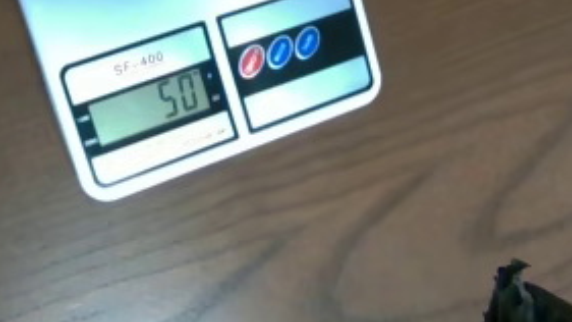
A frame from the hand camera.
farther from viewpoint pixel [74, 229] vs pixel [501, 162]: pixel [501, 162]
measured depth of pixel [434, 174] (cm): 35.9
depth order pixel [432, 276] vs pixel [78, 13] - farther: pixel [432, 276]
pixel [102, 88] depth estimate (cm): 27.2
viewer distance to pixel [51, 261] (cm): 28.7
